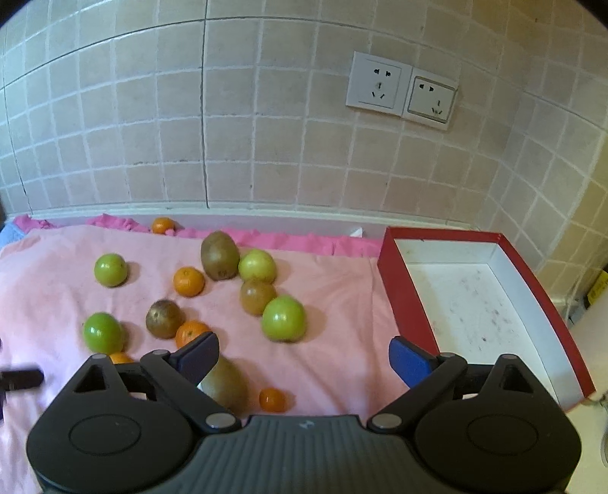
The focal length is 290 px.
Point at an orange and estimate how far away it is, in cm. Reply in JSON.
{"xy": [189, 330], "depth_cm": 27.7}
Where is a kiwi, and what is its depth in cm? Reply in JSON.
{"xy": [220, 256], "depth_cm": 35.3}
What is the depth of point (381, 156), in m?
0.420
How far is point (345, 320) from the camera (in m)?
0.335
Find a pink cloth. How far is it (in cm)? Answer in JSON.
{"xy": [338, 369], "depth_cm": 28.8}
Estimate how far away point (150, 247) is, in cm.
39.2
